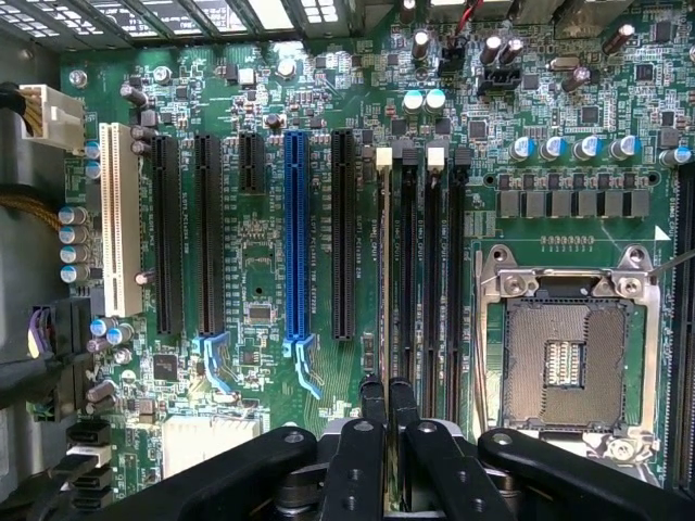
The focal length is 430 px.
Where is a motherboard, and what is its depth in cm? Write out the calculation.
Pixel: (424, 201)
Endpoints: (65, 257), (676, 242)
Size in pixels = √((676 - 65)² + (257 - 242)²) = 611 px
Actual size ≈ 27.1 cm
Distance from the camera = focal length · actual size / size in pixels = 430 · 27.1 / 611 = 19.1 cm
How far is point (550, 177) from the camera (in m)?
0.181
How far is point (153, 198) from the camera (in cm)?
19.3
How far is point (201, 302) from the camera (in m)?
0.194
